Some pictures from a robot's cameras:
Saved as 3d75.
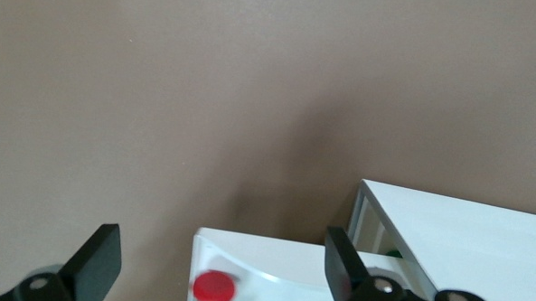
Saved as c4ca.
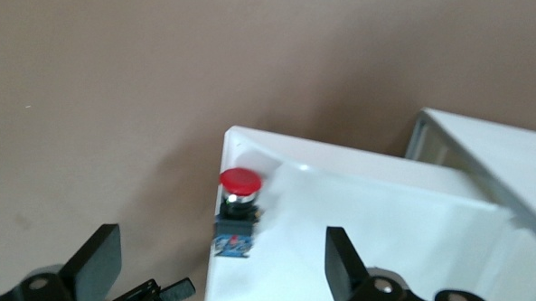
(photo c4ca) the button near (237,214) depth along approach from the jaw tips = 148 mm
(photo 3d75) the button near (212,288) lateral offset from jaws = 19 mm to the left
